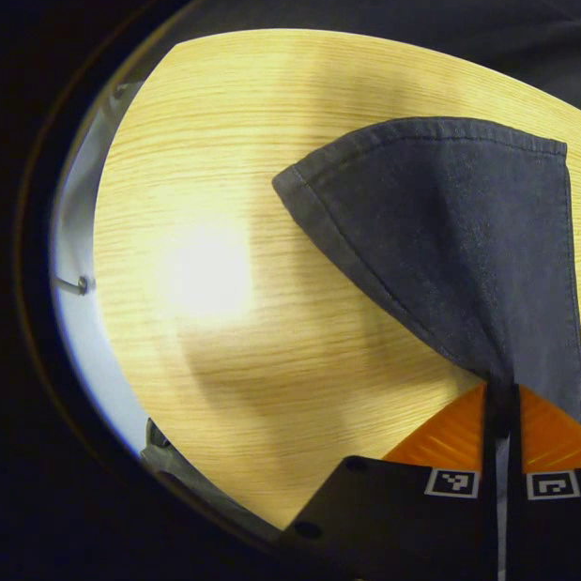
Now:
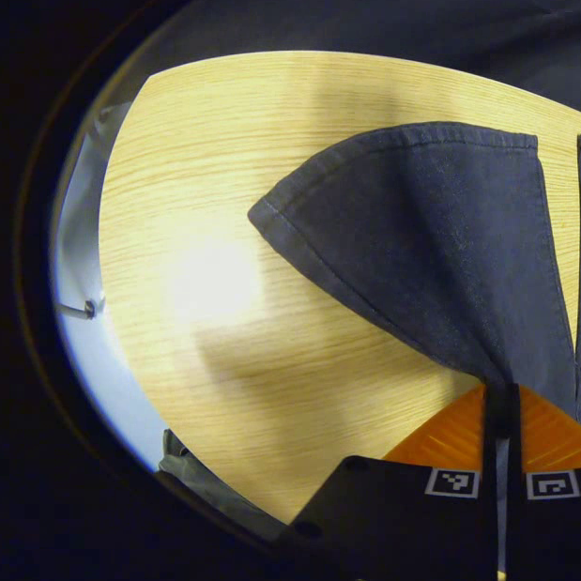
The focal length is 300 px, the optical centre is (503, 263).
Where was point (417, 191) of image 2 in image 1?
[440, 184]
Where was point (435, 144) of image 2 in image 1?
[467, 139]
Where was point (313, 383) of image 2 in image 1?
[313, 382]
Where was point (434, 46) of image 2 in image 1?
[454, 46]
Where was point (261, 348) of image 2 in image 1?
[258, 341]
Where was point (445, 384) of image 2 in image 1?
[449, 389]
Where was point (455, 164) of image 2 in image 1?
[480, 161]
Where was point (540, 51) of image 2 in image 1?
[558, 58]
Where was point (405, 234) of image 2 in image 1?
[426, 228]
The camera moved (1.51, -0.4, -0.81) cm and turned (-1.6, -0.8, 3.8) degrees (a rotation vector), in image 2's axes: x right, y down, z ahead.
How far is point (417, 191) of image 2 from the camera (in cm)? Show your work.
In image 1: (440, 184)
Lens distortion: too large to triangulate
Estimated depth: about 17.5 cm
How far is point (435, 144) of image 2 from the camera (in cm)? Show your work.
In image 1: (467, 139)
Lens distortion: too large to triangulate
Estimated depth: about 18.3 cm
